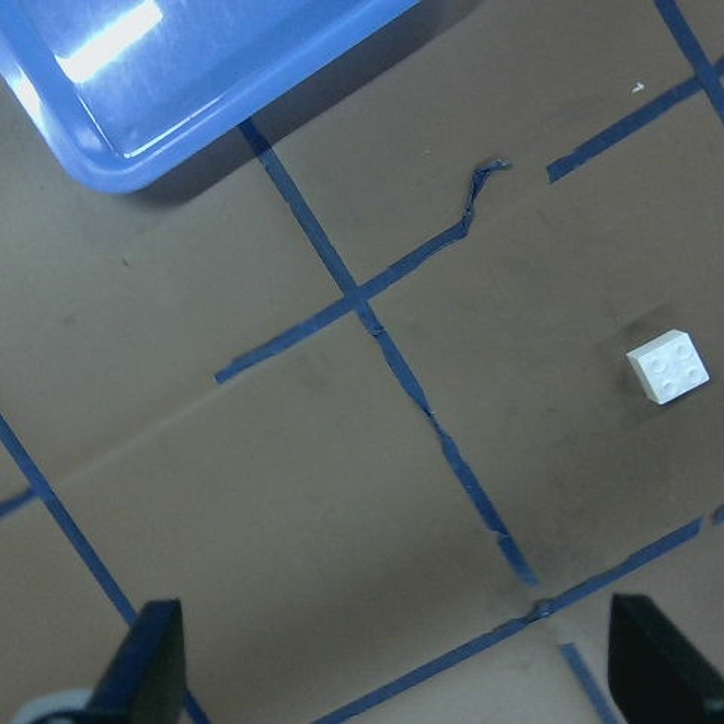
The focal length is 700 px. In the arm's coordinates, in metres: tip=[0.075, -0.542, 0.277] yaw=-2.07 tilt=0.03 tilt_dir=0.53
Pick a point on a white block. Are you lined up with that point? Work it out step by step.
White block: pixel (667, 365)
Going straight down, the gripper lands at: (373, 411)
Error right in the image ~ 0.170 m
Error up in the image ~ 0.028 m
Image right, in the arm's axes = (cos(yaw), sin(yaw)) = (cos(-2.07), sin(-2.07)) = (-0.479, -0.878)
Image up, in the arm's axes = (-sin(yaw), cos(yaw)) = (0.878, -0.479)
Move = error right * image right + error up * image up = 0.170 * (-0.479, -0.878) + 0.028 * (0.878, -0.479) = (-0.057, -0.163) m
Goal = tip + move = (0.075, -0.542) + (-0.057, -0.163) = (0.018, -0.705) m
Distance to move = sqrt((-0.057)**2 + (-0.163)**2) = 0.173 m
Lined up (within 0.02 m)? 0.173 >= 0.02, so no
